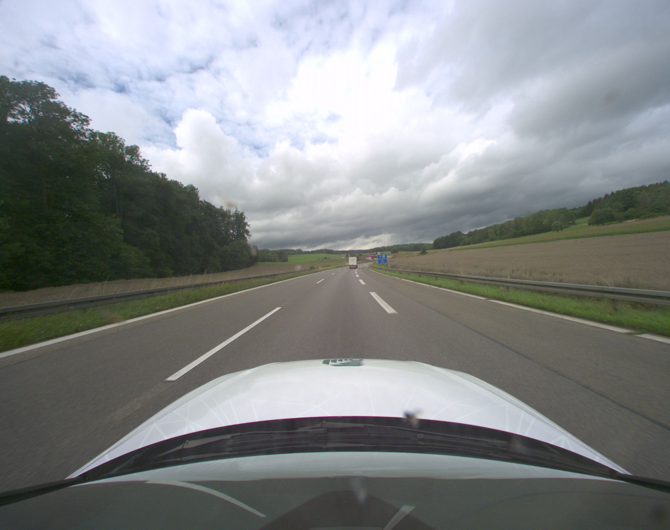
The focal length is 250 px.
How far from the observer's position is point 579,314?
664 cm

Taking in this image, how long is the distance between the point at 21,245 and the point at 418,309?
4975 centimetres

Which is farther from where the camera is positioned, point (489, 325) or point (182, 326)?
point (182, 326)

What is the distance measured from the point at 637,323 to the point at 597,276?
14526mm

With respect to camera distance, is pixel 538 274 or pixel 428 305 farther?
pixel 538 274

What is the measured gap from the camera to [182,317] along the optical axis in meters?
7.63

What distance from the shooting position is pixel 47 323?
19.0 ft

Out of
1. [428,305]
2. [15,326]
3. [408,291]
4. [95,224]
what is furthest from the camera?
[95,224]

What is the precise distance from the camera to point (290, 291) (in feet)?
47.9

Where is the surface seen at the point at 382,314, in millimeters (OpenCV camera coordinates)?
(1308, 1534, 7692)

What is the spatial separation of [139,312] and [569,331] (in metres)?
11.7

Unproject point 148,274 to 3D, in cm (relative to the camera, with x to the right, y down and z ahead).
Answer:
(-4424, 243, 5789)

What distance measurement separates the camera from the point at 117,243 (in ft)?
156

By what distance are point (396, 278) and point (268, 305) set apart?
730 inches

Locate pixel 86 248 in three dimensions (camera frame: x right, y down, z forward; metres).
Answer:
(-43.31, -2.62, 42.90)

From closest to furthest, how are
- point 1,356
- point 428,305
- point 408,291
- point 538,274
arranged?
point 1,356 < point 428,305 < point 408,291 < point 538,274

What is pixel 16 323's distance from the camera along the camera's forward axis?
5179 millimetres

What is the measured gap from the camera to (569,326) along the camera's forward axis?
18.9 ft

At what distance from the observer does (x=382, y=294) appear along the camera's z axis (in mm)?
12924

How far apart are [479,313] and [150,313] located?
417 inches

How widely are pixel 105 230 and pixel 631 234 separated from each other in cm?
11774

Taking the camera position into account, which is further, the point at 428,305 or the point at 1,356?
the point at 428,305

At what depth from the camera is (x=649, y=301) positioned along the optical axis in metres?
5.61
